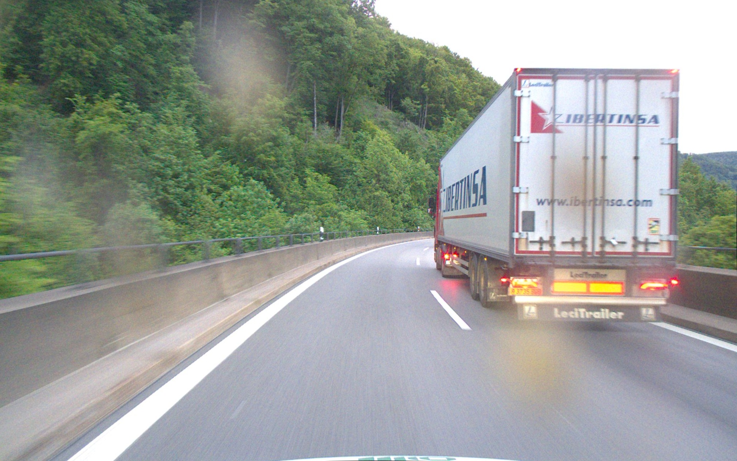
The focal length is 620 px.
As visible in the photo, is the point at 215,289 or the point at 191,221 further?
the point at 191,221

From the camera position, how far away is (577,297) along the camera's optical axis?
29.6ft

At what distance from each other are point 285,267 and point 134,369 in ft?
42.3

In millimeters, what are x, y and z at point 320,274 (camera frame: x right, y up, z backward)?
(-1761, -1496, -20199)

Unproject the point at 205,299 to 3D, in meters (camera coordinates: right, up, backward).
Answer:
(-2.87, -1.18, -10.55)

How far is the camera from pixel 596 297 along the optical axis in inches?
356

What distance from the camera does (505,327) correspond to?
971cm

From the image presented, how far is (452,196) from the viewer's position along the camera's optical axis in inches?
724

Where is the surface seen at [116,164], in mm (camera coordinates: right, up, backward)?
(-28506, 6564, -68340)

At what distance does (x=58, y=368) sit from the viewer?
5503 millimetres

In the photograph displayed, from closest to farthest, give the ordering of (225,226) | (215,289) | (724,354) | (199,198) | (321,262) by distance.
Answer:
(724,354)
(215,289)
(321,262)
(225,226)
(199,198)

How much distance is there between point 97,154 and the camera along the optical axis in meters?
68.9

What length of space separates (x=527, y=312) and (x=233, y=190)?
2594 inches

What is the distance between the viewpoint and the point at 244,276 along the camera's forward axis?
13.5 metres

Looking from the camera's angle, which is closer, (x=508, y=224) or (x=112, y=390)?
(x=112, y=390)

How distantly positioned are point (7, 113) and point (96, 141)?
10.6 metres

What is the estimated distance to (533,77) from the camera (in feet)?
29.0

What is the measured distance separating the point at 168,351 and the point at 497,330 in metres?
4.98

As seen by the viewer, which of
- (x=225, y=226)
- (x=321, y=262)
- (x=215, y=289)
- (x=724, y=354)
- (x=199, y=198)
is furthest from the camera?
(x=199, y=198)

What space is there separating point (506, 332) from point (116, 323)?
555 centimetres

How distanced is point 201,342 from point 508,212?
457cm

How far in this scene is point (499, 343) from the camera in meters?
8.47

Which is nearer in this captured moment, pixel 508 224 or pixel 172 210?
pixel 508 224
